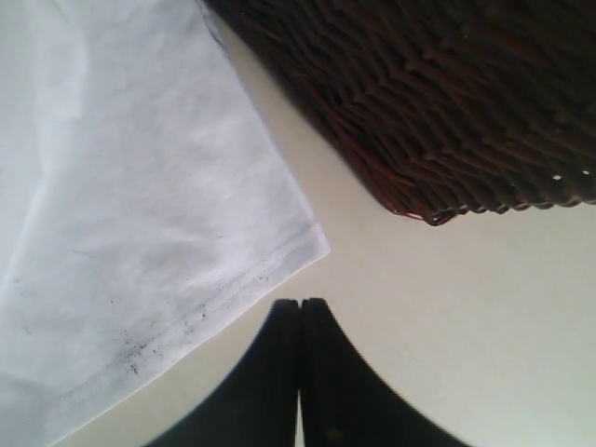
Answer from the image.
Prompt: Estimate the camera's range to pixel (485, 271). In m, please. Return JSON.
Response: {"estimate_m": 0.330}

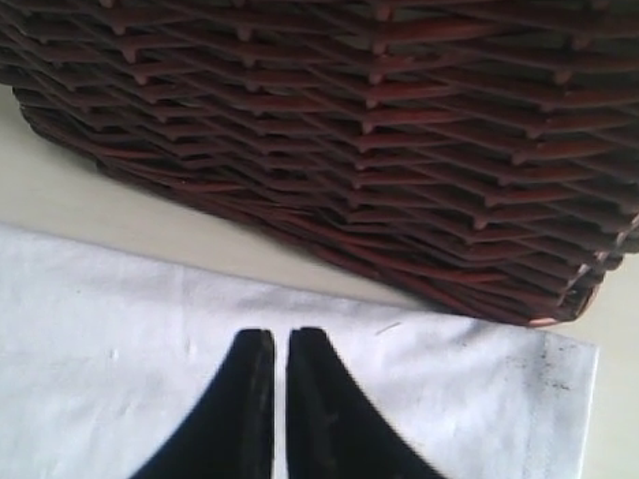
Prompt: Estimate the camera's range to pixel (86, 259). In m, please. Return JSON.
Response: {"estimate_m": 0.316}

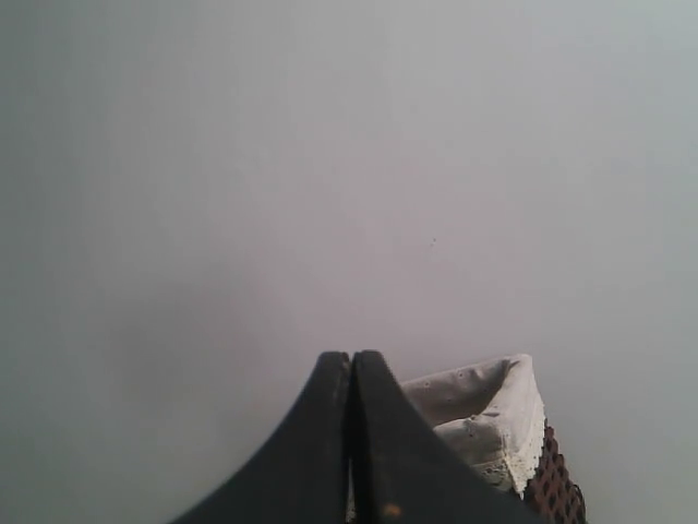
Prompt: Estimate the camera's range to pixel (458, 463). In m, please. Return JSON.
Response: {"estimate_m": 0.074}

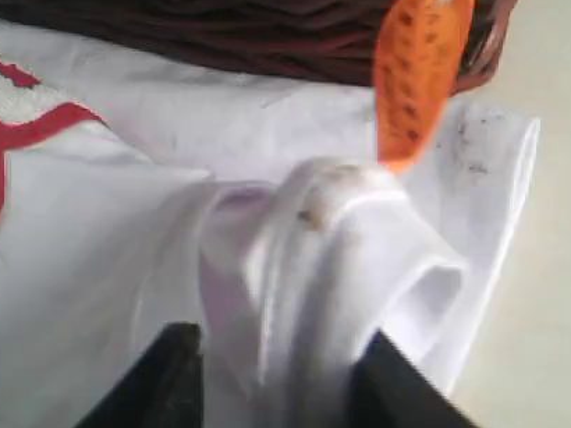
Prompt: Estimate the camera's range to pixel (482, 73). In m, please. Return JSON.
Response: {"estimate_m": 0.215}

